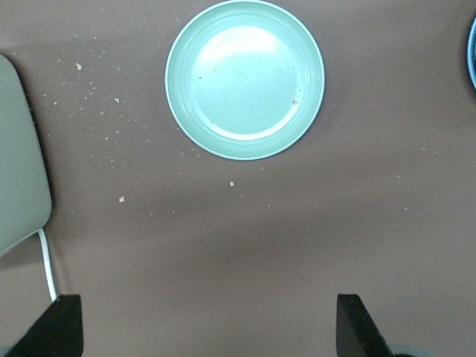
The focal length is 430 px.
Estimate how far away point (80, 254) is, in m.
0.60
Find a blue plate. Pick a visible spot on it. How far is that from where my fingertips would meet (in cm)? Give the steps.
Where the fingertips would meet: at (211, 303), depth ≈ 16.4 cm
Blue plate: at (246, 63), depth ≈ 54.9 cm
Forward = object depth − fingertip depth = 54.9 − 16.4 = 38.5 cm
Right of the fingertips ≈ 2.1 cm
Down from the fingertips ≈ -16.0 cm
Total distance = √(forward² + right² + down²) = √(38.5² + 2.1² + (-16.0)²) = 41.7 cm
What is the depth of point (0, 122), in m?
0.48
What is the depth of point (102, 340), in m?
0.62
